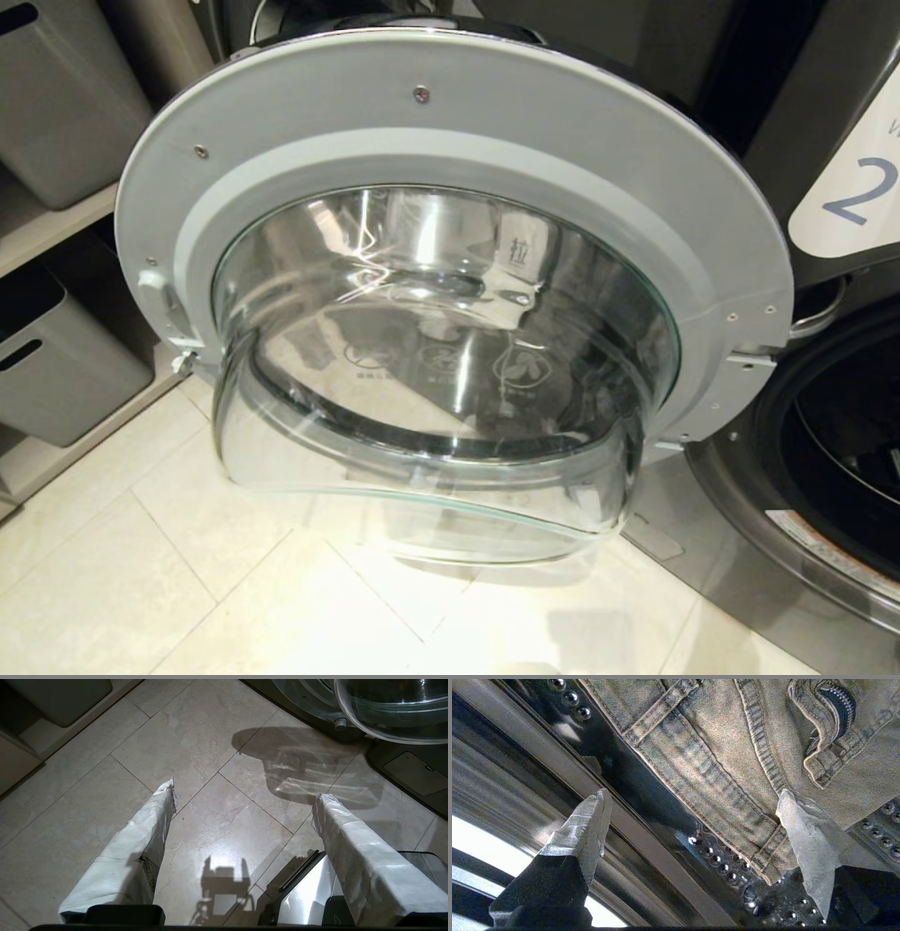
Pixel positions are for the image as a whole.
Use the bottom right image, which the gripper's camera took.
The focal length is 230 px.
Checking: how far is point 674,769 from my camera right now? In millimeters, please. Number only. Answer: 239
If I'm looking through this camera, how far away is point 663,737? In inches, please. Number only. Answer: 9.0
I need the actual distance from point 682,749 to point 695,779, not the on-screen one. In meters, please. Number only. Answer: 0.034
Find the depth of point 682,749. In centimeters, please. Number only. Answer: 23.4
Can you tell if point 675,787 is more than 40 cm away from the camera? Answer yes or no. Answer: no
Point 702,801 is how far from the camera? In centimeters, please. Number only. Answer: 24.7
